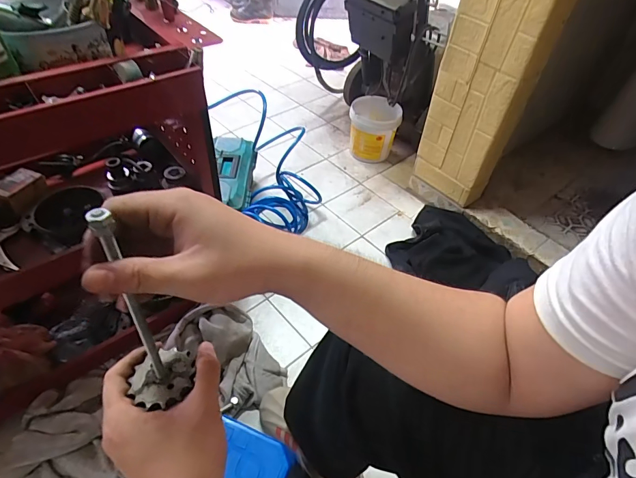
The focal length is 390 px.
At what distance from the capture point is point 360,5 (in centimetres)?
137.0

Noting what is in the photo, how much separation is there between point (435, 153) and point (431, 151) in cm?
2.1

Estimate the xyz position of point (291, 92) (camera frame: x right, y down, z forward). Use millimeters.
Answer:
(-146, -813, 2154)

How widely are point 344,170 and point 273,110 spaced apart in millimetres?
763

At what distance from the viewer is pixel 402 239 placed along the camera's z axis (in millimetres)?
1347

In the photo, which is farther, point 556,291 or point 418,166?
point 418,166

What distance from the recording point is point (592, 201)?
5.045 ft

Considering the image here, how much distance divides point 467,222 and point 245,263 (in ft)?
4.113

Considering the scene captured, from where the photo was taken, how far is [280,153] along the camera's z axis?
1.640 meters

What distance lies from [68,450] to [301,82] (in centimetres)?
202.5

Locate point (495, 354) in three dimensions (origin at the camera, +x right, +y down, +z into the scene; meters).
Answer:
(0.149, 0.098, 0.327)

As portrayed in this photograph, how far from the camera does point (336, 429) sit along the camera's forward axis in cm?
56.8

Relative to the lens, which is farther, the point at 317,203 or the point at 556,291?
the point at 317,203

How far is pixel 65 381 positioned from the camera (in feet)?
2.907

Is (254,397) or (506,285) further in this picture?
(506,285)

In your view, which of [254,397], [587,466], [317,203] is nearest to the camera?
[587,466]

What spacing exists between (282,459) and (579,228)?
1.328m

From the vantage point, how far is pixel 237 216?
287mm

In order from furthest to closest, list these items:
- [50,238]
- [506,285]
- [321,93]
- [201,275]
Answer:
1. [321,93]
2. [506,285]
3. [50,238]
4. [201,275]

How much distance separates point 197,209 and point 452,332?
22.3cm

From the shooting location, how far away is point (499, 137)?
3.953 ft

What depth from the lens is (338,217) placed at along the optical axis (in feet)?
4.649

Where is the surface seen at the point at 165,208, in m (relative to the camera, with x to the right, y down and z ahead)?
(-0.102, -0.020, 0.259)
